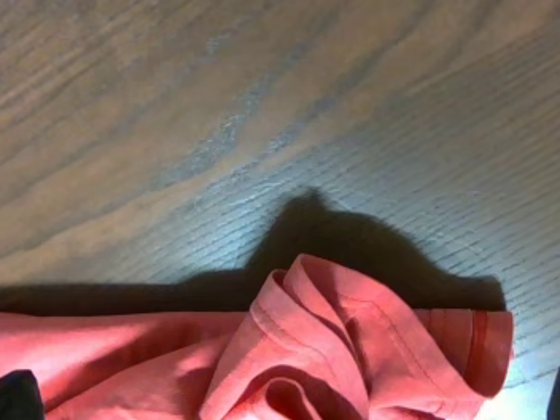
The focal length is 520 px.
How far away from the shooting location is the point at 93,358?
0.874 feet

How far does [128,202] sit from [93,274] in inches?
1.82

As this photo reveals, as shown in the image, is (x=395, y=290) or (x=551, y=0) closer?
(x=551, y=0)

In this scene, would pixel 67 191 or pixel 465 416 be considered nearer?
pixel 465 416

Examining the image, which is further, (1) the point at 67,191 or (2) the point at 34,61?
(1) the point at 67,191

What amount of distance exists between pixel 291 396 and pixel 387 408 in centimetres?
4.7

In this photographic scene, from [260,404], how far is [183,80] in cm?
14.7

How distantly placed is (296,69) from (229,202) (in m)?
0.070

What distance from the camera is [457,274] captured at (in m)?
0.250

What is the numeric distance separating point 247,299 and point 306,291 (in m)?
0.059

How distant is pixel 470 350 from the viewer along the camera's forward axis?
23.6cm

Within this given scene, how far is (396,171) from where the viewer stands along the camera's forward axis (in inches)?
9.29

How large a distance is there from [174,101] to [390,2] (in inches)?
4.03

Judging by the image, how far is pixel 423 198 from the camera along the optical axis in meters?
0.239

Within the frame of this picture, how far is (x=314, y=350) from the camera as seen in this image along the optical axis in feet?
0.708

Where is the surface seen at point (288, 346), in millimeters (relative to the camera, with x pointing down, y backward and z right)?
(57, -216, 4)

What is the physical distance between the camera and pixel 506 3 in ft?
0.684

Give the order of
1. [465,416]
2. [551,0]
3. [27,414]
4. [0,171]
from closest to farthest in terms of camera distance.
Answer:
1. [27,414]
2. [551,0]
3. [465,416]
4. [0,171]

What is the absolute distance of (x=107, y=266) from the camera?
0.874ft

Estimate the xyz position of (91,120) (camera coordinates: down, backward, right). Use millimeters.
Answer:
(-41, -241, -87)

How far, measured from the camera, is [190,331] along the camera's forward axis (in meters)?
0.260

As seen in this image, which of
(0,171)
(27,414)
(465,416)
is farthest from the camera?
(0,171)

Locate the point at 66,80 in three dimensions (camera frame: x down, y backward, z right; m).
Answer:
(-0.058, -0.236, -0.096)
